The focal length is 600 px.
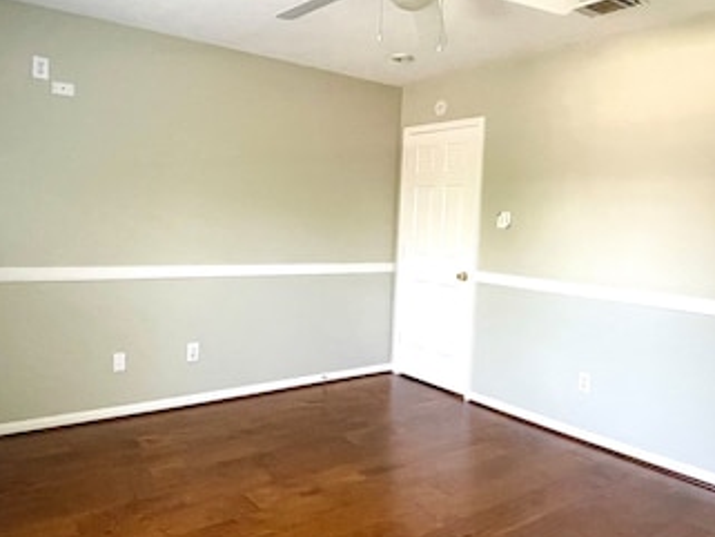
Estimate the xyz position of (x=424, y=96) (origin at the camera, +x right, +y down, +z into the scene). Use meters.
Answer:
(0.54, -1.35, 4.66)

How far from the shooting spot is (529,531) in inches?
101

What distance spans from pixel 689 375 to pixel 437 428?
1.47m

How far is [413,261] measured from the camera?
480cm

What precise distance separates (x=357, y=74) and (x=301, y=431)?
262 cm

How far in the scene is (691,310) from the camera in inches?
120

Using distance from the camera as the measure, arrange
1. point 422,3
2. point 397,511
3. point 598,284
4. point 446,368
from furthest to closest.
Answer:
1. point 446,368
2. point 598,284
3. point 397,511
4. point 422,3

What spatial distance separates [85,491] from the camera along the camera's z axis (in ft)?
9.35

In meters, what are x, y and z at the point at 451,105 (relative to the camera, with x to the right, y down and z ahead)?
(0.71, -1.22, 4.41)

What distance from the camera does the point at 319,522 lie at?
2.60 m

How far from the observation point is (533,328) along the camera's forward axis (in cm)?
385

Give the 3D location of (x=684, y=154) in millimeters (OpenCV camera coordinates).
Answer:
(1721, -596, 3044)

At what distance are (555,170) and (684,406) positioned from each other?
1541mm

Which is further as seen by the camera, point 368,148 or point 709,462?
point 368,148

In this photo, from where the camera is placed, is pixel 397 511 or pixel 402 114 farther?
pixel 402 114

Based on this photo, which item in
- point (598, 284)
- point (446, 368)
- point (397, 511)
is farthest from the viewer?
point (446, 368)

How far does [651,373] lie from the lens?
128 inches

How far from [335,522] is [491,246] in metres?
2.23

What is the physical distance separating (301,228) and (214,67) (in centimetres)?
125

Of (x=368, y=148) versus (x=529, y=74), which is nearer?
(x=529, y=74)

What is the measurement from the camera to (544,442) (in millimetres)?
3563

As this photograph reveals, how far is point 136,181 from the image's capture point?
12.2ft

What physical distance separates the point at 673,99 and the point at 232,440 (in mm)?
3070
